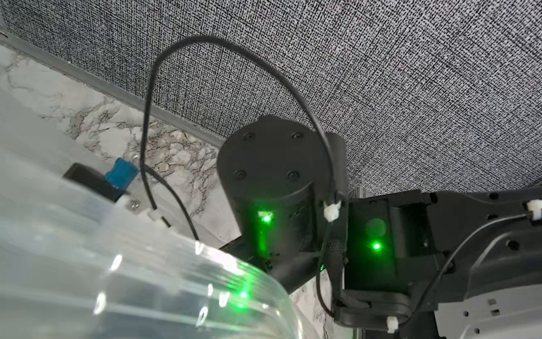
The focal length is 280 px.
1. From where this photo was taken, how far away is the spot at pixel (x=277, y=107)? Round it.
around 52 cm
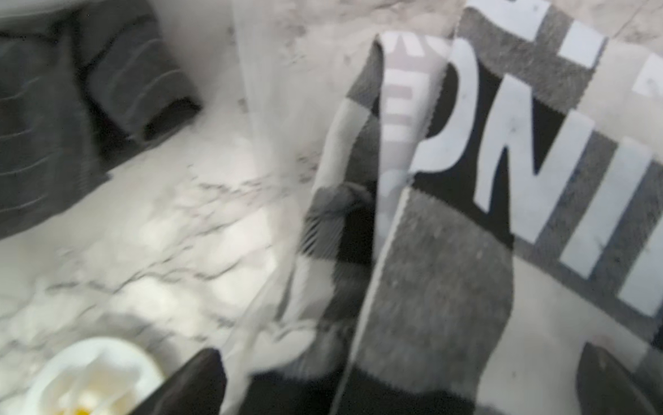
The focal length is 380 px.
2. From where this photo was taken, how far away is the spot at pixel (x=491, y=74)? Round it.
around 10 cm
